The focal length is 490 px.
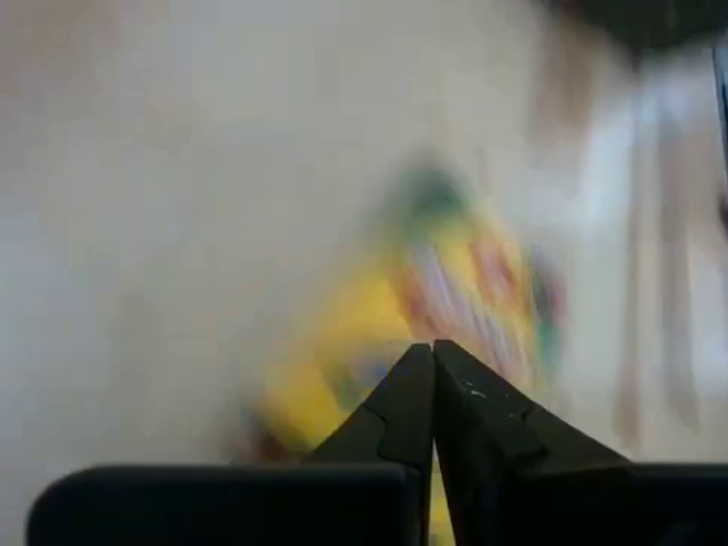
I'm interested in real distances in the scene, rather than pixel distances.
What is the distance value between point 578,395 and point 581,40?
0.694ft

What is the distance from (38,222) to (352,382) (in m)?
0.084

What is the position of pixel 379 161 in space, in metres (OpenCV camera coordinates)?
(0.006, -0.038, 0.169)

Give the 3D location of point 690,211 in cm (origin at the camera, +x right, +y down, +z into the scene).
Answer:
(19.5, -3.7, 28.2)

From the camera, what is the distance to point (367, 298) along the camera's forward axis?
149 mm

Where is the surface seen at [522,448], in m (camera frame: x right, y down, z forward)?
(0.020, 0.022, 0.060)

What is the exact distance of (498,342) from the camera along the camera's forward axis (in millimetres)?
170

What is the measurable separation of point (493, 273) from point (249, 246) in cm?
9.1

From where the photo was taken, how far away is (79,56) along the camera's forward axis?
0.129m

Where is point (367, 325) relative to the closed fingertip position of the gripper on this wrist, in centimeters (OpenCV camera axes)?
(-1.5, -0.5, 3.7)

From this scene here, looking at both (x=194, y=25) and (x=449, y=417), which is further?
(x=194, y=25)

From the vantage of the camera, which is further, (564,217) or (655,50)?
(655,50)

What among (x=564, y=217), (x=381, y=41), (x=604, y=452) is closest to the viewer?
(x=604, y=452)

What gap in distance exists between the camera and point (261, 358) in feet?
0.416

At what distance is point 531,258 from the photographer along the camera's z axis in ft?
0.636

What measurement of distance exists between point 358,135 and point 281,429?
9.9 cm

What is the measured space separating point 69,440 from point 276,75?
0.384 ft

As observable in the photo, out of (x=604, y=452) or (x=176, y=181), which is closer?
(x=604, y=452)

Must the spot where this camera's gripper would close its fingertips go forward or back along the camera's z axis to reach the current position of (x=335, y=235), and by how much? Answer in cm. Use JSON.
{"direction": "forward", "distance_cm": 4.2}

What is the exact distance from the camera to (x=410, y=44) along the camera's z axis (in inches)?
7.78

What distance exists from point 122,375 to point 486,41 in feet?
0.679

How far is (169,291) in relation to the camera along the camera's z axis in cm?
12.1

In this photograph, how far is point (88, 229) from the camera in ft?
0.382

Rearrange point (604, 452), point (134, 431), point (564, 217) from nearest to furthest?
point (604, 452) → point (134, 431) → point (564, 217)

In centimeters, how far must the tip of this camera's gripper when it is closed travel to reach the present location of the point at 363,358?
3.6

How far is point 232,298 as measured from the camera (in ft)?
0.420

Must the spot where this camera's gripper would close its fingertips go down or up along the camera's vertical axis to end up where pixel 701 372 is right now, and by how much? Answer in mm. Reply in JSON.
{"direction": "down", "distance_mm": 29}
